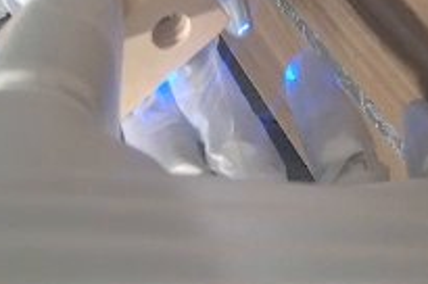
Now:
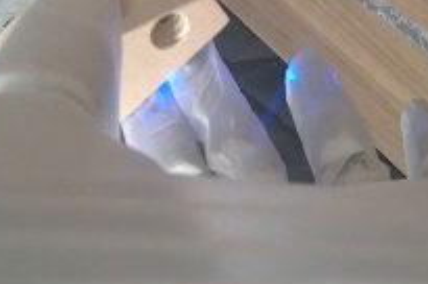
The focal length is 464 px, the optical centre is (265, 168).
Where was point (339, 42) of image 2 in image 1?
hidden
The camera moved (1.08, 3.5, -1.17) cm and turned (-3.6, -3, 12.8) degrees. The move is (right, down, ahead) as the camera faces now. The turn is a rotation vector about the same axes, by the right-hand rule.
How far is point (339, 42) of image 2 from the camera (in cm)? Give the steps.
Same point in image 1: hidden, so can't triangulate
Depth ≈ 36.3 cm
